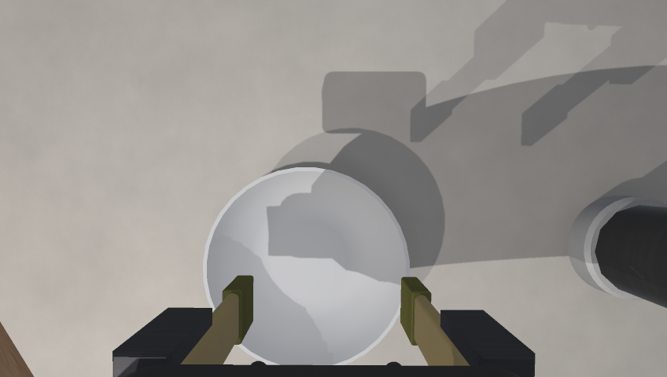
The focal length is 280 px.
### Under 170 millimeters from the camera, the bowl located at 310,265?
No.

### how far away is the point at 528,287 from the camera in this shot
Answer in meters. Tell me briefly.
In this image, the depth of the point at 528,287 is roughly 0.261 meters.

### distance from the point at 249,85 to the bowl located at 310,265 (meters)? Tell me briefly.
Straight-line distance, the point at 249,85 to the bowl located at 310,265: 0.172 meters.

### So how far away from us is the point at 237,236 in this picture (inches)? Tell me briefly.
From where the picture was taken, the point at 237,236 is about 9.5 inches away.

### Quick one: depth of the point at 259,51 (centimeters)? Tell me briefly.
From the lens, the point at 259,51 is about 25.5 centimeters away.

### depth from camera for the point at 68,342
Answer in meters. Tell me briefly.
From the viewpoint of this photo, the point at 68,342 is 0.263 meters away.

